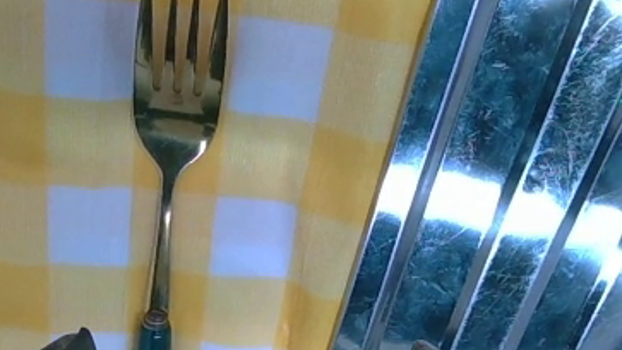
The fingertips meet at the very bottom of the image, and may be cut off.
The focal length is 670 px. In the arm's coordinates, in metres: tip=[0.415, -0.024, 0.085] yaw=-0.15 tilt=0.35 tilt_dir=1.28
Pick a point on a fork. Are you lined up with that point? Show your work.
Fork: pixel (175, 105)
Going straight down, the gripper lands at: (238, 222)
Gap right in the image ~ -0.017 m
Gap up in the image ~ 0.038 m
Image right, in the arm's axes = (cos(yaw), sin(yaw)) = (cos(-0.15), sin(-0.15)) = (0.989, -0.149)
Image up, in the arm's axes = (-sin(yaw), cos(yaw)) = (0.149, 0.989)
Move = gap right * image right + gap up * image up = -0.017 * (0.989, -0.149) + 0.038 * (0.149, 0.989) = (-0.011, 0.040) m
Target = tip + move = (0.415, -0.024) + (-0.011, 0.040) = (0.404, 0.016) m
Distance to move = sqrt((-0.011)**2 + 0.040**2) = 0.041 m
Lined up (within 0.02 m)? 0.041 >= 0.02, so no
